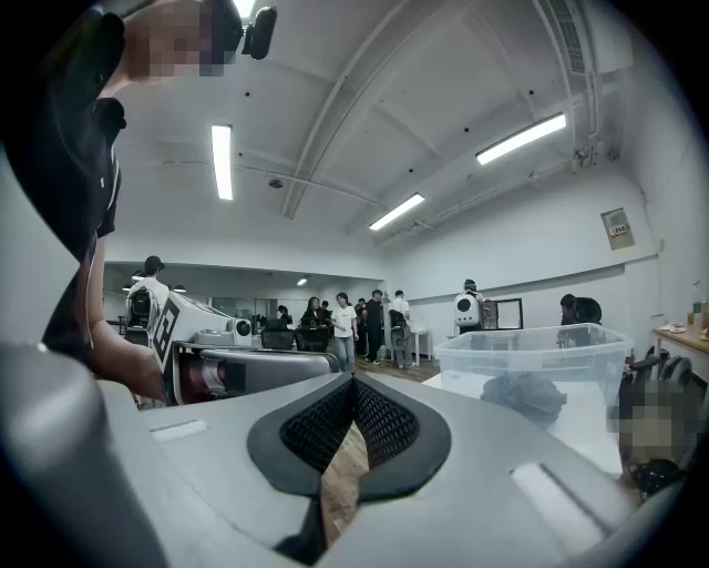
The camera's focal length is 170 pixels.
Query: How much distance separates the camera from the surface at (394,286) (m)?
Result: 4.724 m
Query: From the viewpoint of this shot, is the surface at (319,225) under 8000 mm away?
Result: yes
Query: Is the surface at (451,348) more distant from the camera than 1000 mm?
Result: no
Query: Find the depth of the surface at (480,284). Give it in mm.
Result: 2801 mm
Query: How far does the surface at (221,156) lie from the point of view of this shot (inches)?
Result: 47.3 in
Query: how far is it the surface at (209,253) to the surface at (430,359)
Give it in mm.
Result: 5169 mm
